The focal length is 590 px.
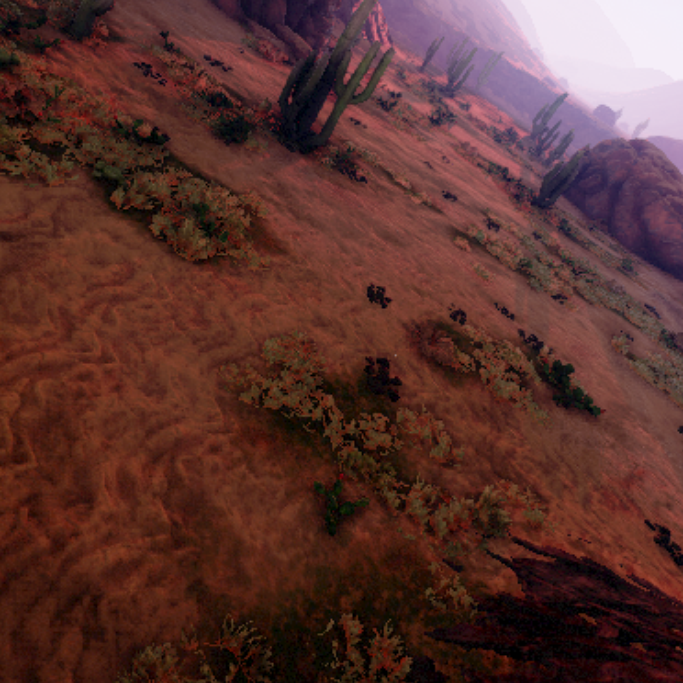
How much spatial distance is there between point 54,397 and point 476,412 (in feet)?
20.0

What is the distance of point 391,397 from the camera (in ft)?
26.7

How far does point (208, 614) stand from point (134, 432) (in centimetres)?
168

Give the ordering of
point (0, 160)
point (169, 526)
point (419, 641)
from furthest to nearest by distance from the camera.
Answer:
1. point (0, 160)
2. point (419, 641)
3. point (169, 526)

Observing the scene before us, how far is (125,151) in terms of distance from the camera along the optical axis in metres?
8.90

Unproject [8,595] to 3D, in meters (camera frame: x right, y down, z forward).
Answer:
(-2.15, 1.61, 4.01)

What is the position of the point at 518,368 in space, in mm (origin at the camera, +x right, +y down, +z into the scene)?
(3329, 437, 11209)

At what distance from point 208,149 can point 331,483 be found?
7.37 m

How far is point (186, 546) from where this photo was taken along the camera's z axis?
16.2ft

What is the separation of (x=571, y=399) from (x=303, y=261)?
5.62 metres

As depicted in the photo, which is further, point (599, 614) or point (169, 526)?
point (599, 614)

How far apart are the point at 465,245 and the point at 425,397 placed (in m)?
7.79

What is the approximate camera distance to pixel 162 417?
5.71 meters

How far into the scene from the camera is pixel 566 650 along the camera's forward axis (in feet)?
17.3

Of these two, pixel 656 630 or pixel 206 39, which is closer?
pixel 656 630

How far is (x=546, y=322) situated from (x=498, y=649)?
10.2m

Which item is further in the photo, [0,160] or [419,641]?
[0,160]

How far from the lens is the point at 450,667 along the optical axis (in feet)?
17.1

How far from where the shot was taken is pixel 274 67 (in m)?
18.8

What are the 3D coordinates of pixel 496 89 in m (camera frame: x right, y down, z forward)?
(19.18, -31.33, 69.41)

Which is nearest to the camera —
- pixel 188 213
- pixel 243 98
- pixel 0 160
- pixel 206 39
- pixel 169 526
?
pixel 169 526

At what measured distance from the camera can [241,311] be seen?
25.3 ft

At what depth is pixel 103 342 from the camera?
19.7ft
